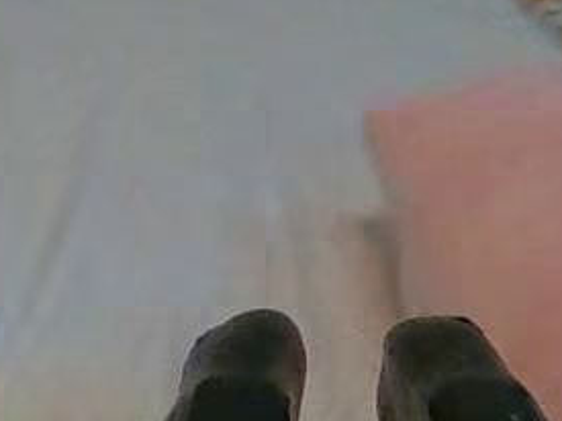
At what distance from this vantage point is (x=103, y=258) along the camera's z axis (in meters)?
0.432

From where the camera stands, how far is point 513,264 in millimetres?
258

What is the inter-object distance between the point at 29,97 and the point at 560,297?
1.528 feet

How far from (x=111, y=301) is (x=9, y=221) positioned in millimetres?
98

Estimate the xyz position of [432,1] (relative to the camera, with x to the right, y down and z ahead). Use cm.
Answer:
(15.3, -20.9, 85.9)

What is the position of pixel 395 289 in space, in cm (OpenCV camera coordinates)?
(5.8, 4.1, 42.0)

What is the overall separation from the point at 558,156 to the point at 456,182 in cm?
4.0

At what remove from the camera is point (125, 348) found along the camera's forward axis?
0.368 metres

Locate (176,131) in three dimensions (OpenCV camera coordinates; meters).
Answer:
(-0.070, -0.052, 0.568)

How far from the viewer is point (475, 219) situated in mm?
290

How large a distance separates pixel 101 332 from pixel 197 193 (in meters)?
0.140

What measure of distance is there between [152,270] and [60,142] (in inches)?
6.47

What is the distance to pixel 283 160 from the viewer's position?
54.0 cm

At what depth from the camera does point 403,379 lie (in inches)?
3.40

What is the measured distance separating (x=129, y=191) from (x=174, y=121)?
103 mm

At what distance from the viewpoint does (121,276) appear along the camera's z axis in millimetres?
418

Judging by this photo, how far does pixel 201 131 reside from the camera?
0.570 meters

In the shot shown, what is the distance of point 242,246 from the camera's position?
44.9 centimetres
